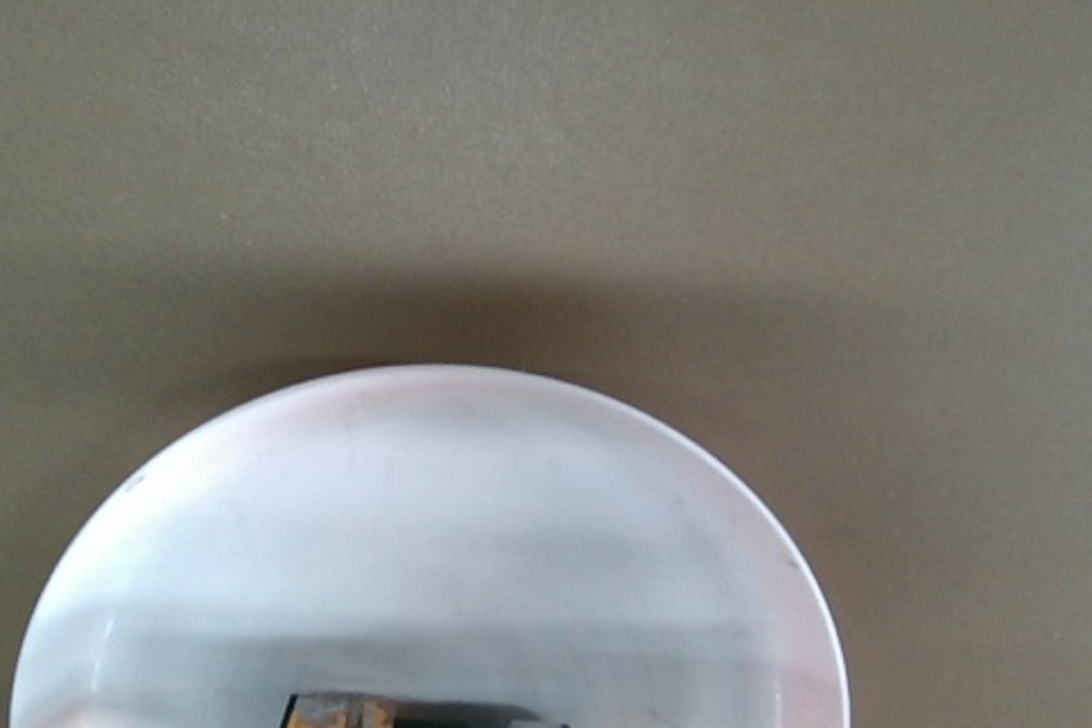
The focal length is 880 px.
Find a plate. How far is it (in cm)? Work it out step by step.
Position in the image: (432, 532)
Endpoints: (16, 678), (844, 678)
Span in the image = 844 - 16 = 828 px
Physical span ≈ 17.9 cm
Depth = focal length · physical span / span in the image = 880 · 17.9 / 828 = 19.0 cm
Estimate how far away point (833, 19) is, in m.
0.180
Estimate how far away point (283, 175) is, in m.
0.179
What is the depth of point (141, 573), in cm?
18.9
